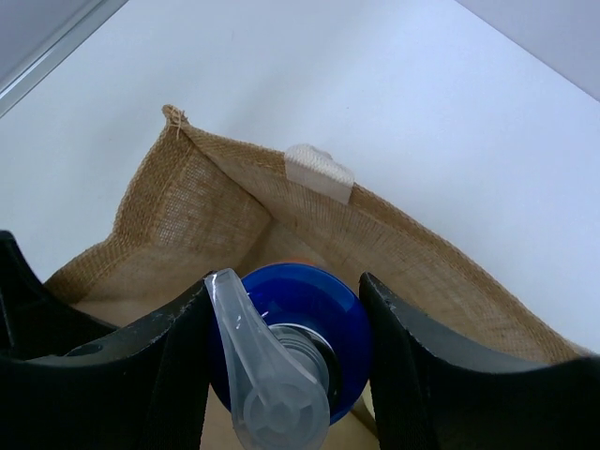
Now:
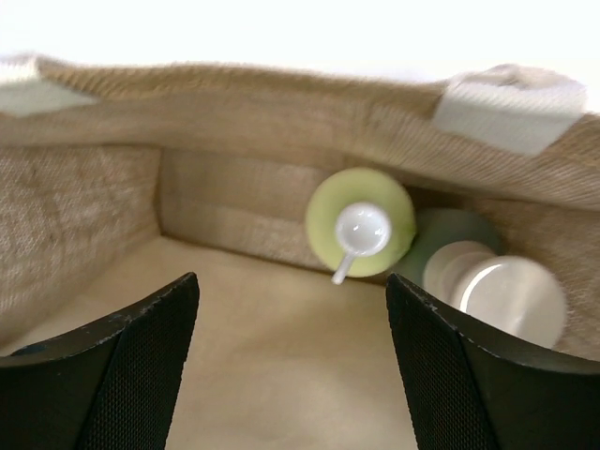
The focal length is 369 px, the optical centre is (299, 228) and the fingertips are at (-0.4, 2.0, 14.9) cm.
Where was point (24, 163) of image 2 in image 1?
[221, 187]
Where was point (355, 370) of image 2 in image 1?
out of view
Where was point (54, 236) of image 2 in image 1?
[198, 246]
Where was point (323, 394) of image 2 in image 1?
out of view
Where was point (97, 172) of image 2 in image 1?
[238, 213]
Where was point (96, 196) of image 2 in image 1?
[228, 230]
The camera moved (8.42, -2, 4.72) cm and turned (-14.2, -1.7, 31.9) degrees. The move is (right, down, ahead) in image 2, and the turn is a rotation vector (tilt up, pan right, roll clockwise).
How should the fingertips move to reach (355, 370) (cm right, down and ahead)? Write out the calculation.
In image 1: out of view, so can't triangulate
Estimated depth ≈ 26.8 cm
Right of the camera = (x - centre x) × depth / focal length = (355 - 299) × 26.8 / 369 = 4.1 cm
Down from the camera = (y - centre y) × depth / focal length = (370 - 228) × 26.8 / 369 = 10.3 cm
From the fingertips = (right, down, depth) - fingertips = (4.1, 10.3, 26.8) - (-0.4, 2.0, 14.9) = (4.5, 8.3, 11.9) cm
Is that point where the fingertips would close? no
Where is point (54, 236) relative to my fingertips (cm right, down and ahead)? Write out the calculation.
In image 1: (198, 246)
Lens distortion: small
With the camera's turn undone = (198, 246) rotated by (14.2, 1.7, -31.9) degrees = (209, 207)
Shift in x = 209 - 54 = 155 px
Pixels from centre = 209 - 299 = -90 px
Depth = (focal length × move right - pixels from centre × move ahead) / shift = (369 × 8.42 - (-90) × 4.72) / 155 = (3106.98 - (-424.8)) / 155 = 3531.78 / 155 = 22.8 cm
Right of the camera ≈ -15.4 cm
Down from the camera ≈ 0.5 cm
From the fingertips = (right, down, depth) - fingertips = (-15.4, 0.5, 22.8) - (-0.4, 2.0, 14.9) = (-15.0, -1.5, 7.9) cm
Is that point where the fingertips would close? no
